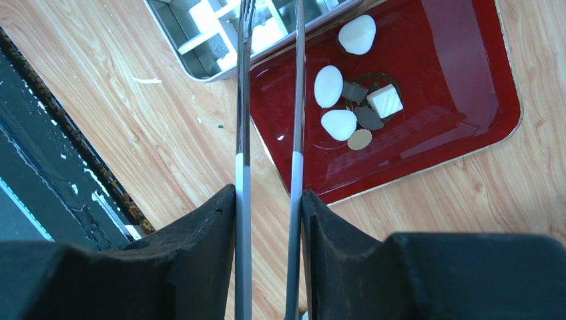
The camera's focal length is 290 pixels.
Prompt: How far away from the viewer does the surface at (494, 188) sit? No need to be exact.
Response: Approximately 0.31 m.

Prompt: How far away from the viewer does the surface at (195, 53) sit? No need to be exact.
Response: Approximately 0.29 m.

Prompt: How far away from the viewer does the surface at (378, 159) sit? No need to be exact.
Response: Approximately 0.31 m.

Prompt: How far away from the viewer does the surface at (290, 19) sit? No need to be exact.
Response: Approximately 0.27 m.

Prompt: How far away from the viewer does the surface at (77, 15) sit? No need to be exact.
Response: Approximately 0.30 m.

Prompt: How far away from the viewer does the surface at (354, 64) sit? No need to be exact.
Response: Approximately 0.28 m.

